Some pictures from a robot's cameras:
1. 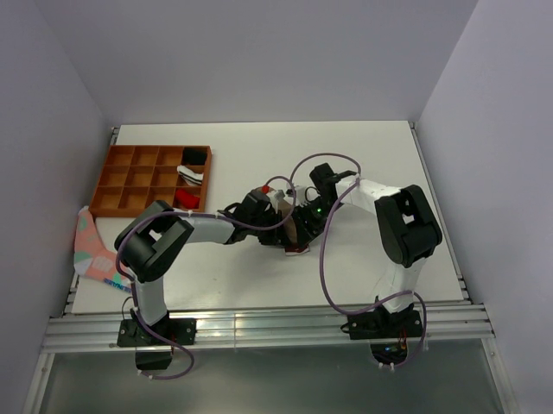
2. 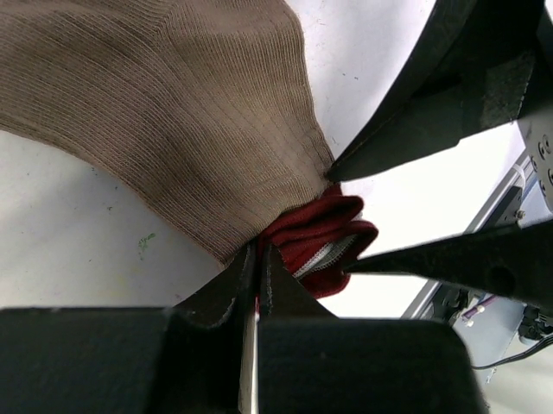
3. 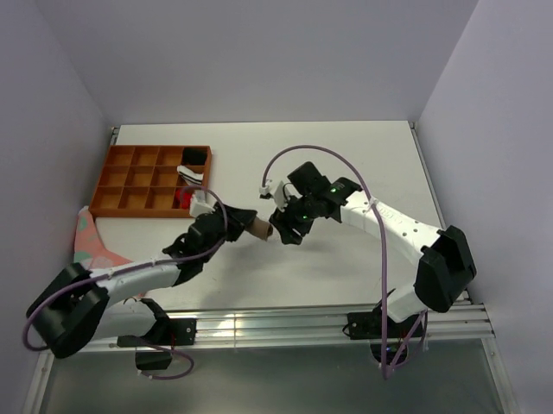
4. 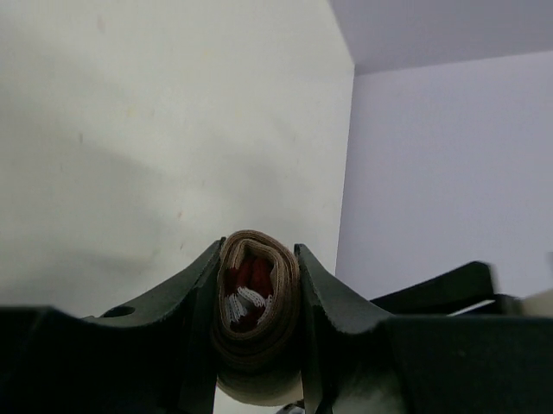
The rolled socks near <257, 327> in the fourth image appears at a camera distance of 10 centimeters.
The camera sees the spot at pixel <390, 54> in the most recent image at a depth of 74 centimeters.
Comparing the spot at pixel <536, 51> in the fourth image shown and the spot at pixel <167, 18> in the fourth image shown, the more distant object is the spot at pixel <536, 51> in the fourth image shown.
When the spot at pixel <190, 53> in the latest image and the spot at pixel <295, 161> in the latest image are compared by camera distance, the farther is the spot at pixel <295, 161> in the latest image.
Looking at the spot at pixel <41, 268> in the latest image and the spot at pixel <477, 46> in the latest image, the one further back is the spot at pixel <477, 46> in the latest image.
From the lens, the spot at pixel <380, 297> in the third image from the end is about 26 centimeters away.
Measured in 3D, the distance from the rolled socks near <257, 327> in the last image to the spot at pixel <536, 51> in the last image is 84 centimeters.
